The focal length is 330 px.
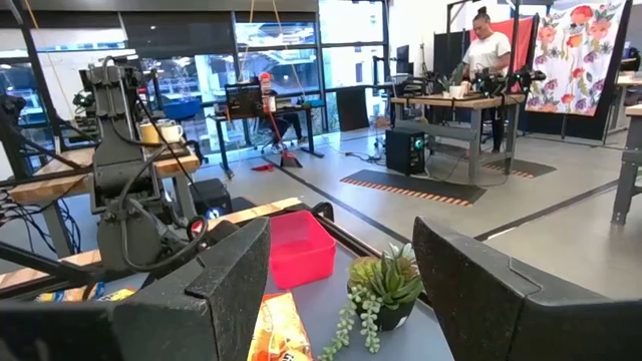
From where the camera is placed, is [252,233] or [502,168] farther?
[502,168]

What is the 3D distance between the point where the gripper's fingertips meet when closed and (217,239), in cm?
36.4

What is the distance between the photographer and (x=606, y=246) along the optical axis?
6.178 ft

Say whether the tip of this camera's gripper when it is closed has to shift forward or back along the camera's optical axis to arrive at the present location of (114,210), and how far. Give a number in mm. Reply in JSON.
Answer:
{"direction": "forward", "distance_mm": 217}

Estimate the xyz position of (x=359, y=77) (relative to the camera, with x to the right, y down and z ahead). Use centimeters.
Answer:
(44.0, -100.0, 329.5)

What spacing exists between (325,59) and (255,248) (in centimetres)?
318.6

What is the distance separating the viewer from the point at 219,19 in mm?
2532

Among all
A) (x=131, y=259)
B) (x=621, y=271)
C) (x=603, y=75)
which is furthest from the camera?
(x=603, y=75)

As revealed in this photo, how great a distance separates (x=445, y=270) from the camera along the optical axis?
0.086 metres

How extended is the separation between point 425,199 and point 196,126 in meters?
1.935

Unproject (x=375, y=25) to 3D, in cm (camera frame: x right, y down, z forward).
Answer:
(59.2, -149.8, 323.9)

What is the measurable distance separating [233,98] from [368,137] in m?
1.981

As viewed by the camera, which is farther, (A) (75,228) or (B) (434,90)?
(B) (434,90)

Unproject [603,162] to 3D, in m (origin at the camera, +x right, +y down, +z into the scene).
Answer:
(2.796, -0.148, 3.177)

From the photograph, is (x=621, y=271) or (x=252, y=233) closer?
(x=252, y=233)

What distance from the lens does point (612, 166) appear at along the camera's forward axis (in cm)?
306.1

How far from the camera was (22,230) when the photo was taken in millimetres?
1178

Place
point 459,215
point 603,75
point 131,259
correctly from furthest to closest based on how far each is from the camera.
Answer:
1. point 603,75
2. point 459,215
3. point 131,259

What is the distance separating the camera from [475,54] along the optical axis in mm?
2972

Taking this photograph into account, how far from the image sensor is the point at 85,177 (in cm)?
101.4

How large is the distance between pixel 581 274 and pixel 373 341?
70.68 inches

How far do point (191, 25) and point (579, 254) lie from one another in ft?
9.552

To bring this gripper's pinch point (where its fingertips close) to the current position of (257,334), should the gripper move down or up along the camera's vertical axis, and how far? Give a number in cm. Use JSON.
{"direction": "down", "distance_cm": 17.8}

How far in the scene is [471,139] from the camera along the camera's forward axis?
248.7 centimetres

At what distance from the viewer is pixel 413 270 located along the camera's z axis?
1.402ft

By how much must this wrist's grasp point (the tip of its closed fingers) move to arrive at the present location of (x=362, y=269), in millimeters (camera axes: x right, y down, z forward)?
(56, 110, 361)

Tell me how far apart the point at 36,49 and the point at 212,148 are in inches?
53.54
